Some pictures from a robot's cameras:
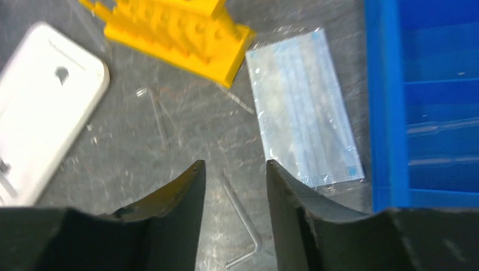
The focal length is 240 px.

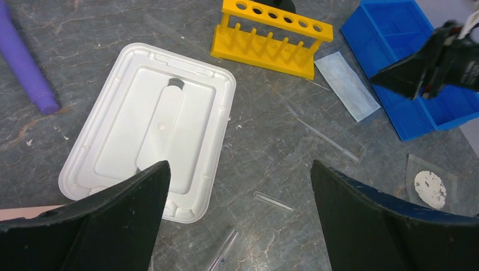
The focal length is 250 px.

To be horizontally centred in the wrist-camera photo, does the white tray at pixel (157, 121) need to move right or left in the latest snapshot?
Right
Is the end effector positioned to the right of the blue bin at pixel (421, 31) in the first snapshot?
No
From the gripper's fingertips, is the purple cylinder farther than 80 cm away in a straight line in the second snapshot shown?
No
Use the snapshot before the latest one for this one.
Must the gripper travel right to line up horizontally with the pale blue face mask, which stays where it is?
Yes
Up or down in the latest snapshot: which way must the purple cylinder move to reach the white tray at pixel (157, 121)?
Down
